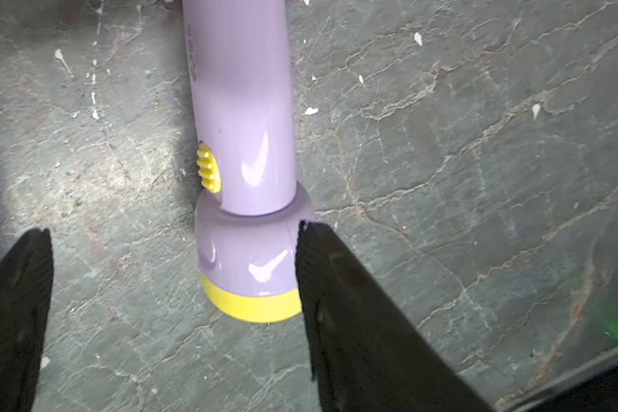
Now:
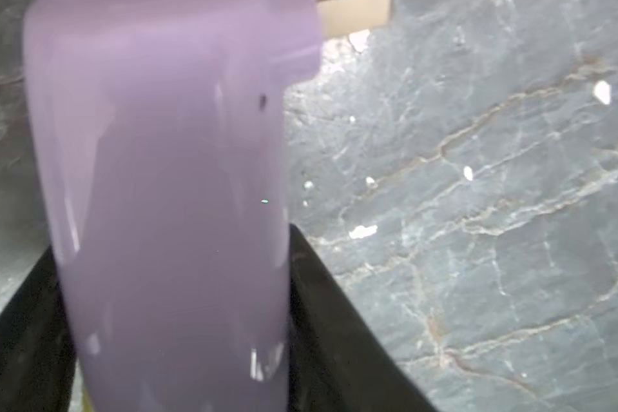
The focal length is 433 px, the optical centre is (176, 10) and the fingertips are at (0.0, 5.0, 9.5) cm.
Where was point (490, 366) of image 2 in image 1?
[384, 218]
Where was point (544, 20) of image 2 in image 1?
out of view
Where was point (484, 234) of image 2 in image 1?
[372, 119]
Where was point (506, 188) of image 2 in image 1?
[380, 90]
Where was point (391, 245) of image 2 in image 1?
[325, 121]
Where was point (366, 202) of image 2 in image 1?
[312, 92]
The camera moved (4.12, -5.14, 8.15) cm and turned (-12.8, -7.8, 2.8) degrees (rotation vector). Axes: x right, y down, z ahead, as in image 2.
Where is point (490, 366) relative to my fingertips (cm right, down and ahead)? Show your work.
In image 1: (384, 218)
Lens distortion: small
Corrected for the turn = (384, 218) rotated by (12.8, 7.8, -2.8) degrees = (450, 108)
Disparity in y = 108 - 366 = -258 px
Pixels from centre = 108 - 10 = 98 px
Depth = (focal length × move down - pixels from centre × move ahead) / disparity = (433 × (-5.14) - 98 × 8.15) / (-258) = (-2225.62 - 798.7) / (-258) = -3024.32 / (-258) = 11.7 cm
Right of the camera ≈ 8.5 cm
Down from the camera ≈ 9.0 cm
From the fingertips = (right, down, depth) - fingertips = (8.5, 9.0, 11.7) - (0.0, 5.0, 9.5) = (8.5, 4.0, 2.2) cm
Between the fingers? no
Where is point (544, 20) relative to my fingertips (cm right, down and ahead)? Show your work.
In image 1: out of view, so can't triangulate
Depth by eye ≈ 8.5 cm
Right of the camera = (x - centre x) × depth / focal length = (544 - 176) × 8.5 / 433 = 7.2 cm
Down from the camera = (y - centre y) × depth / focal length = (20 - 10) × 8.5 / 433 = 0.2 cm
From the fingertips = (right, down, depth) - fingertips = (7.2, 0.2, 8.5) - (0.0, 5.0, 9.5) = (7.2, -4.8, -1.0) cm
Between the fingers? no
